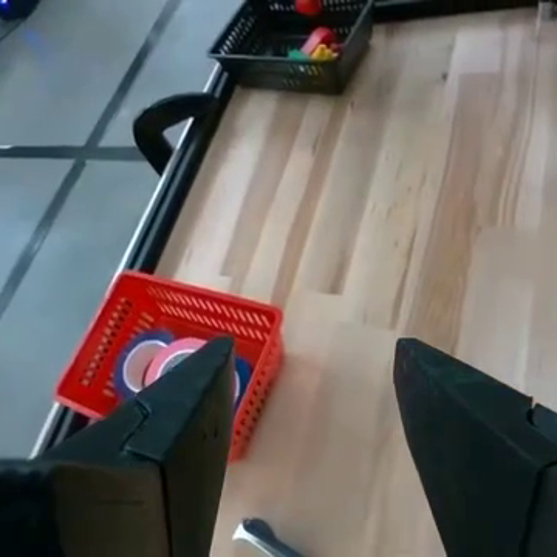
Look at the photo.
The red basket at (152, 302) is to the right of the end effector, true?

nope

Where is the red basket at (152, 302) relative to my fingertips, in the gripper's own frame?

4.5 inches to the left; 4.0 inches down; 11.5 inches forward

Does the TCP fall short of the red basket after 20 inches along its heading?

nope

